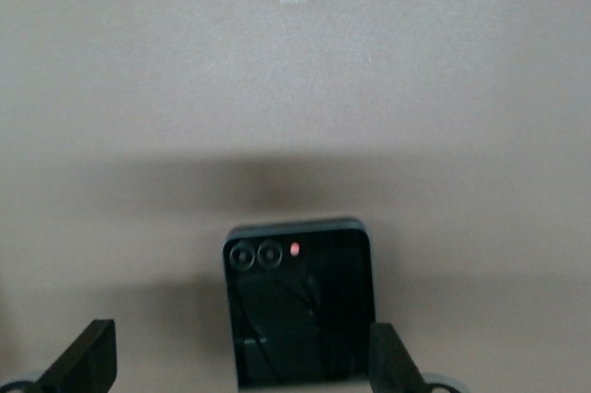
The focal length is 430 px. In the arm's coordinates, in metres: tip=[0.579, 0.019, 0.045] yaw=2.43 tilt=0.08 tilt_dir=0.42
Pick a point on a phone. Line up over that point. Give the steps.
Phone: at (298, 308)
Going straight down, the gripper lands at: (252, 287)
Gap right in the image ~ 0.021 m
Gap up in the image ~ -0.011 m
Image right, in the arm's axes = (cos(yaw), sin(yaw)) = (cos(2.43), sin(2.43)) = (-0.757, 0.653)
Image up, in the arm's axes = (-sin(yaw), cos(yaw)) = (-0.653, -0.757)
Move = gap right * image right + gap up * image up = 0.021 * (-0.757, 0.653) + (-0.011) * (-0.653, -0.757) = (-0.009, 0.022) m
New position = tip + move = (0.579, 0.019) + (-0.009, 0.022) = (0.570, 0.041) m
Length of the move = sqrt((-0.009)**2 + 0.022**2) = 0.024 m
Already lined up (within 0.02 m)? 0.024 >= 0.02, so no
